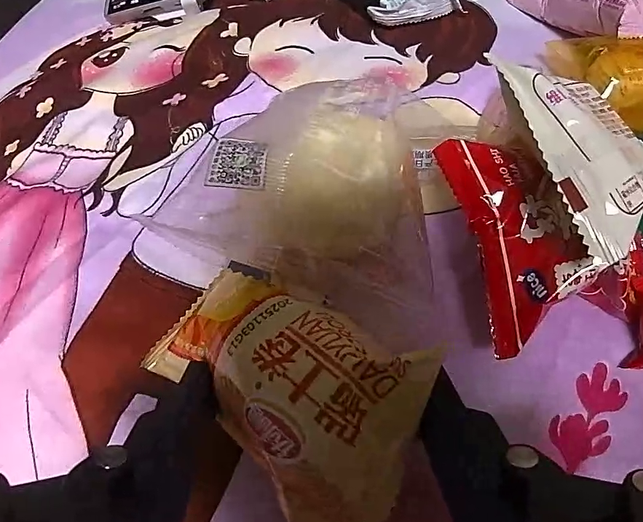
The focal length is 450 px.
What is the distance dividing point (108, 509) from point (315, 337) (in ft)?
0.205

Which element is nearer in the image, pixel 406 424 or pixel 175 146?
pixel 406 424

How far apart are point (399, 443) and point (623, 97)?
175 millimetres

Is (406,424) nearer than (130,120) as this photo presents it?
Yes

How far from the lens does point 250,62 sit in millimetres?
210

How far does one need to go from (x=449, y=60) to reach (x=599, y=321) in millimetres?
145

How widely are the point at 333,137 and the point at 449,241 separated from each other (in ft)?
0.208

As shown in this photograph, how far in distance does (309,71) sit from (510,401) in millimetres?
169

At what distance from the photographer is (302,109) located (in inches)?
5.07

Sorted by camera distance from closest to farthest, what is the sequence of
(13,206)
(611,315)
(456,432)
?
(456,432), (611,315), (13,206)

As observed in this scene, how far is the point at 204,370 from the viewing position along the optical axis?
0.116 metres

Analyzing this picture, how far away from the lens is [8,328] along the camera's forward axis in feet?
0.513

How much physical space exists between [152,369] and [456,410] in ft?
0.341

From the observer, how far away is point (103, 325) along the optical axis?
0.156m

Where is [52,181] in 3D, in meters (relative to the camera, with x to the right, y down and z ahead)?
(-0.134, -0.039, 0.191)

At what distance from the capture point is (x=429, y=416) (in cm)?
9.9

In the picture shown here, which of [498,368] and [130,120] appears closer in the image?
[498,368]

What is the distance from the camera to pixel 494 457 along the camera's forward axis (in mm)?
79

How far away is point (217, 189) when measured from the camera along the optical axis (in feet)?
0.400

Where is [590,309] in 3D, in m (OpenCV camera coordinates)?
(0.100, 0.018, 0.144)

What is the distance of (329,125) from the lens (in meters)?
0.126

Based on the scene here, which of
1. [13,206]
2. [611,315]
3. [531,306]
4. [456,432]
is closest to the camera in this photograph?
[456,432]

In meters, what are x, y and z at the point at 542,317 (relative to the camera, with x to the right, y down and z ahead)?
(0.066, 0.017, 0.123)
